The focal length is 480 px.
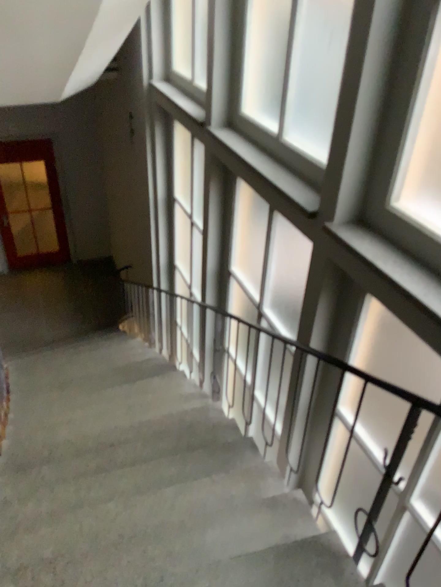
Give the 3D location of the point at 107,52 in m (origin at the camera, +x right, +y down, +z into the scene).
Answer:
(-0.93, -1.96, 4.00)

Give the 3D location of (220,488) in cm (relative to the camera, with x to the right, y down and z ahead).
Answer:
(0, 109, 259)

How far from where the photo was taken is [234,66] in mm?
3332

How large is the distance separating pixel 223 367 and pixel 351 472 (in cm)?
131

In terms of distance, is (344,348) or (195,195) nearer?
(344,348)

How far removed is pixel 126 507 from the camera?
2490 millimetres

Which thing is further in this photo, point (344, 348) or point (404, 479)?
point (344, 348)

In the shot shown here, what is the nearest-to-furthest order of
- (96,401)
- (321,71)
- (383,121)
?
(383,121) → (321,71) → (96,401)

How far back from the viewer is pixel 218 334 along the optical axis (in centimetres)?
384

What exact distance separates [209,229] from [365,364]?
2110mm

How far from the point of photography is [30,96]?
449cm

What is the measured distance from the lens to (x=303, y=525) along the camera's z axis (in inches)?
89.4

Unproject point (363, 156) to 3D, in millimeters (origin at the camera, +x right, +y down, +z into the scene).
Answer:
(639, -586, 2141)

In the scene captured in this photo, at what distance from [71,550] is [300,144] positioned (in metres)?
2.33

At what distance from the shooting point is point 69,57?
3826 mm

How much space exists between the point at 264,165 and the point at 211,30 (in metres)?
1.43

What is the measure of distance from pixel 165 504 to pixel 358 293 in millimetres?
1463

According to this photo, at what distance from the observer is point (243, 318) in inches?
151

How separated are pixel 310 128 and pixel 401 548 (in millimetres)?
1980

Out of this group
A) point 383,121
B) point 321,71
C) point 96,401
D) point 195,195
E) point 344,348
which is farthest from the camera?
point 195,195

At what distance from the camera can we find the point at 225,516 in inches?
92.0

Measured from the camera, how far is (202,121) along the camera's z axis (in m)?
3.87

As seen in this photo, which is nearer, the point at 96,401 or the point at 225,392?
the point at 225,392
